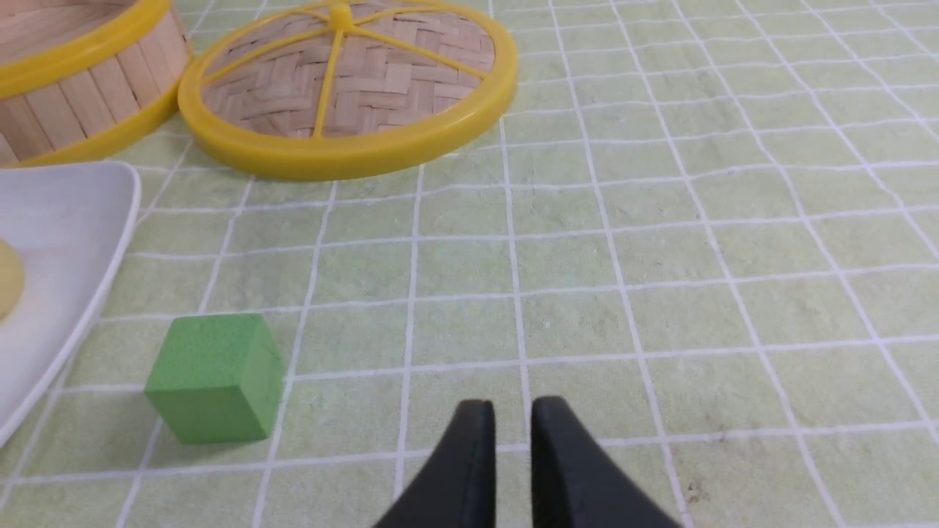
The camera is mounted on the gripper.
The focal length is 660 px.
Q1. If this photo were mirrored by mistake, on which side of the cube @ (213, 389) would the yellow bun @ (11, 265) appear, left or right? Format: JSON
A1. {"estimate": "right"}

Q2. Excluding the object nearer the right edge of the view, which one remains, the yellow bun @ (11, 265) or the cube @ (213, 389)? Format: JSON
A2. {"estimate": "the yellow bun"}

